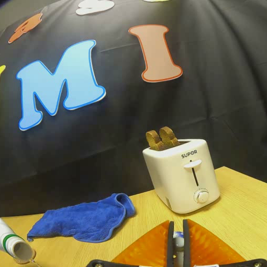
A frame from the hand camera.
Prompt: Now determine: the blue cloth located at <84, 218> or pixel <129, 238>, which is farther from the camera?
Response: the blue cloth located at <84, 218>

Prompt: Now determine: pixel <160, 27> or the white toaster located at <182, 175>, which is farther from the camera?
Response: pixel <160, 27>

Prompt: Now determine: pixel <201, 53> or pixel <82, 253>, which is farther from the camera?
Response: pixel <201, 53>

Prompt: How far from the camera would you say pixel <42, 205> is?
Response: 53.5 cm

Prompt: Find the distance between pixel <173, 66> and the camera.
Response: 59.4 cm

